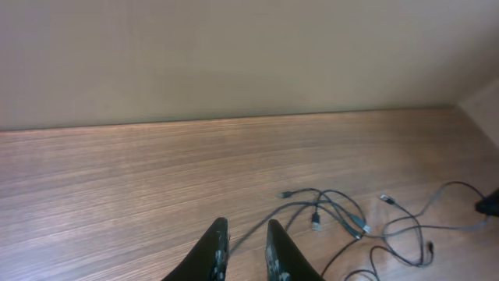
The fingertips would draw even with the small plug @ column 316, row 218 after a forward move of 30.7cm.
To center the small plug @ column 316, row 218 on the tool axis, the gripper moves 13.0cm right and 28.0cm down.
